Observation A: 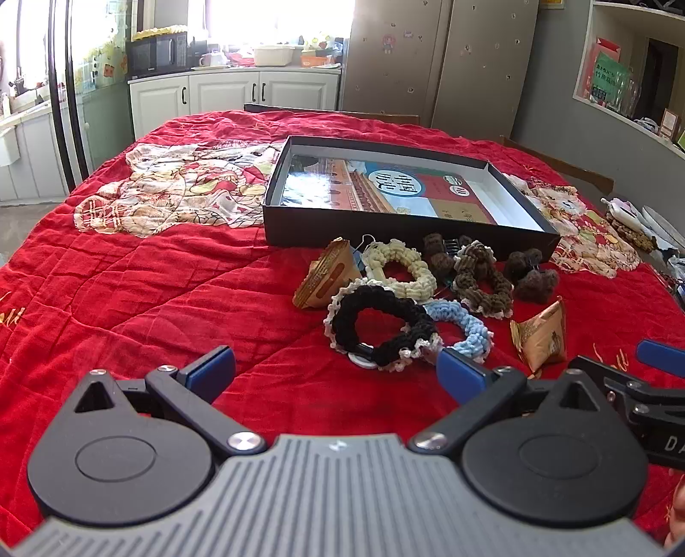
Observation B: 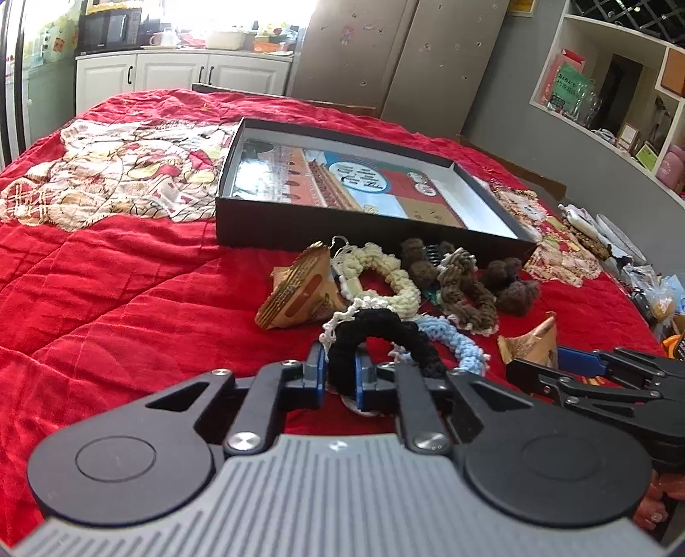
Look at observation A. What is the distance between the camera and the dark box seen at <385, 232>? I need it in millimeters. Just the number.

285

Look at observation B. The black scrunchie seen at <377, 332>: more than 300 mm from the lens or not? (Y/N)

N

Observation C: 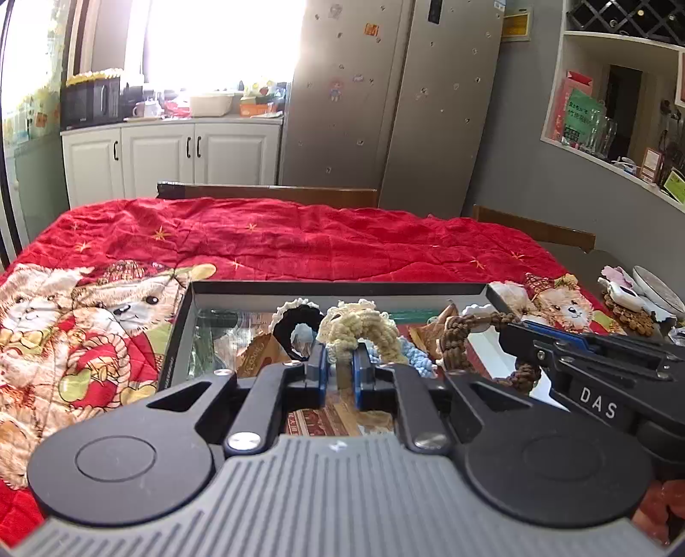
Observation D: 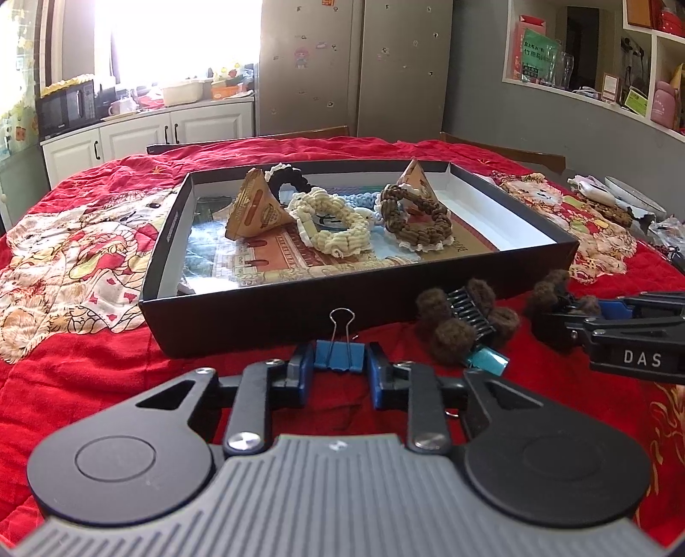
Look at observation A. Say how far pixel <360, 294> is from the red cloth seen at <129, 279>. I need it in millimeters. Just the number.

203

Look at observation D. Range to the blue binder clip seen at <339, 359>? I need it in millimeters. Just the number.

141

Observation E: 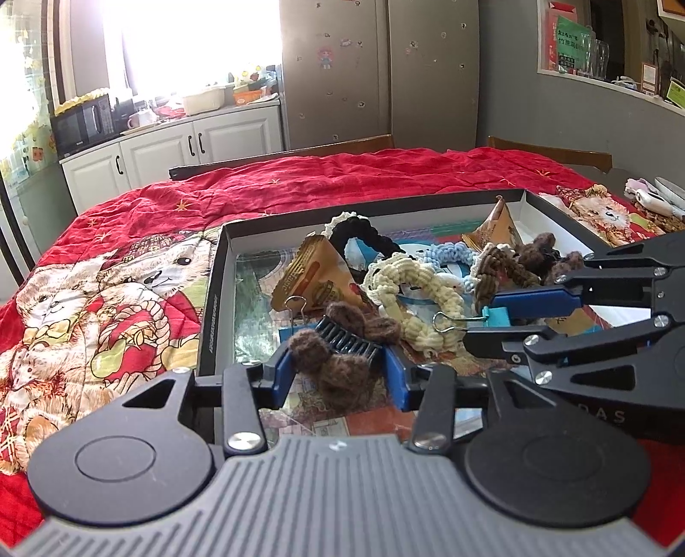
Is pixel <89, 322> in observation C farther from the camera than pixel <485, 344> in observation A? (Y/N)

Y

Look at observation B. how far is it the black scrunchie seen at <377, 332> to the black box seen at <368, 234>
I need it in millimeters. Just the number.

117

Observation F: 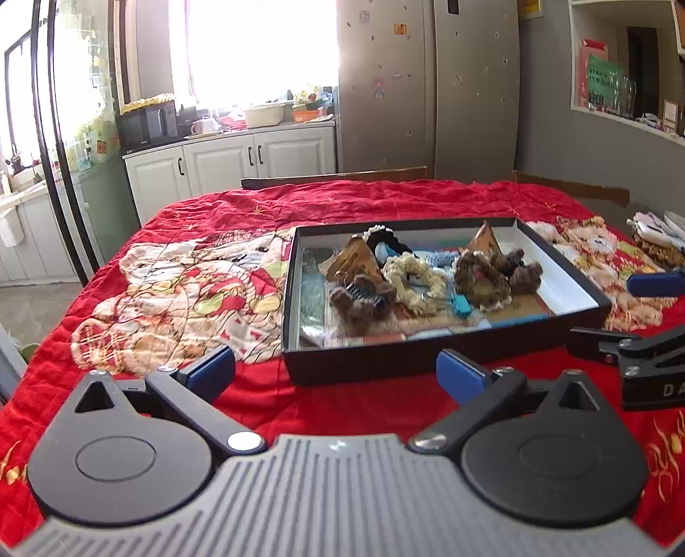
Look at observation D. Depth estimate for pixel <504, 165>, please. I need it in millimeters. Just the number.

548

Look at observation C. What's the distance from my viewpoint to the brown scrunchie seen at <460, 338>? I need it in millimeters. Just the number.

181

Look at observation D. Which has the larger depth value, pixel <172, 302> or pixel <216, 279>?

pixel <216, 279>

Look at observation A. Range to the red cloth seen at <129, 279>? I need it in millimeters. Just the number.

238

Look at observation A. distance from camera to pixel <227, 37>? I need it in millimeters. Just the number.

1671

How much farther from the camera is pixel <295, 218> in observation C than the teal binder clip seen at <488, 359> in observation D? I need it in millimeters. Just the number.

330

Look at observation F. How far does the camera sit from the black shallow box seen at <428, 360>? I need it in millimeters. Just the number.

234

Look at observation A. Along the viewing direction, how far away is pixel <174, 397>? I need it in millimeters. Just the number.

75

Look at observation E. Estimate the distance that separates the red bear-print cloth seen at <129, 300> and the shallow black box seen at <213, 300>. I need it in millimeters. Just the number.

122

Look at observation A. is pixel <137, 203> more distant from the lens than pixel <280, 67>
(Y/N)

N

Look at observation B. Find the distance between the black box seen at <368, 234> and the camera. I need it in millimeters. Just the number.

248

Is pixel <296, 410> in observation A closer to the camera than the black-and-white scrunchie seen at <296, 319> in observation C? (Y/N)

Y

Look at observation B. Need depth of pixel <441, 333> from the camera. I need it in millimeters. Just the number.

206

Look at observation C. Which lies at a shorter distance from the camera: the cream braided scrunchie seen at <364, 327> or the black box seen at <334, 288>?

cream braided scrunchie

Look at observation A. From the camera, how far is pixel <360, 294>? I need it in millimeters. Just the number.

203

